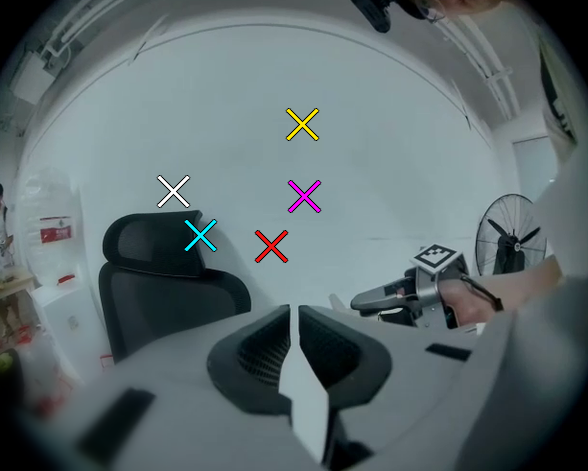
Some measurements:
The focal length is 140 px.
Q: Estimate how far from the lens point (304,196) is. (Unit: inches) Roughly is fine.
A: 17 inches.
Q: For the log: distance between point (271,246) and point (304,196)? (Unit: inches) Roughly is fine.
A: 7 inches.
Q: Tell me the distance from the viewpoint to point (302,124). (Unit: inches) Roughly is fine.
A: 16 inches.
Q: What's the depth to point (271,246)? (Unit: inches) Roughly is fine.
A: 17 inches.
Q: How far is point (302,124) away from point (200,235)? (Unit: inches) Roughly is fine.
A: 19 inches.
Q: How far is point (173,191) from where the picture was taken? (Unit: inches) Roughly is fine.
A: 14 inches.
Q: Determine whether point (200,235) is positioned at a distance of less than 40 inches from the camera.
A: Yes.
